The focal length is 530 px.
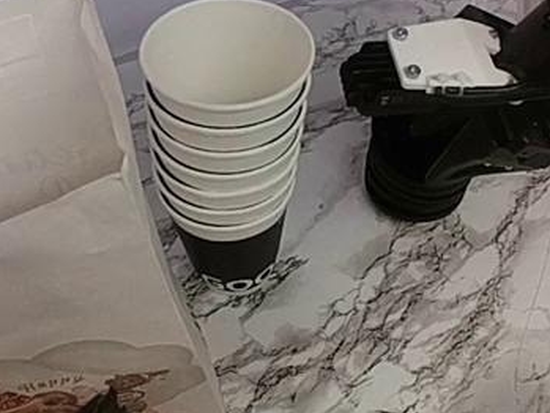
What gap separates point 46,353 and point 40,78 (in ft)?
0.374

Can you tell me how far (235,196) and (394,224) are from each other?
7.89 inches

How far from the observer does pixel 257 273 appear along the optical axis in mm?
381

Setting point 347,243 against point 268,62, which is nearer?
point 268,62

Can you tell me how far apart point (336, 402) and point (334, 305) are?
0.255 ft

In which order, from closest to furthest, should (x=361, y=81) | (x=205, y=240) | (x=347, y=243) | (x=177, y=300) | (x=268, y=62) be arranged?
(x=177, y=300), (x=361, y=81), (x=268, y=62), (x=205, y=240), (x=347, y=243)

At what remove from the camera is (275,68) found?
28.4 cm

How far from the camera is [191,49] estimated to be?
279mm

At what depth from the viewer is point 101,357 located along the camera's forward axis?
0.596ft

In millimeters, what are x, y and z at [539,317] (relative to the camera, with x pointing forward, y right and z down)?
(385, 209, 94)

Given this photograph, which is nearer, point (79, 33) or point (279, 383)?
point (79, 33)

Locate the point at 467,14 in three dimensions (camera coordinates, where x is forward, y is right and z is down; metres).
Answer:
(0.287, 0.113, -0.113)

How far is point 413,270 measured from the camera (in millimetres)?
417

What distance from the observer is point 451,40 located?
260 mm

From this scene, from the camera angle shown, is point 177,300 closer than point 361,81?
Yes

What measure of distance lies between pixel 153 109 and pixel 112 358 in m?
0.123

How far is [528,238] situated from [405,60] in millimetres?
262

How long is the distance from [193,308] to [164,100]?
0.671ft

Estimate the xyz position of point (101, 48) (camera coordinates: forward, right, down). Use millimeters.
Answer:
(173, -61, -53)

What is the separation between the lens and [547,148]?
0.265 m

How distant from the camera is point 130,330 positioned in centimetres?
17.4

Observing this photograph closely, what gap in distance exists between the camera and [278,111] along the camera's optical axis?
0.816 ft

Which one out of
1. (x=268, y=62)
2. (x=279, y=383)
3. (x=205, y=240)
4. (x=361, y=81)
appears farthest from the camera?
(x=279, y=383)
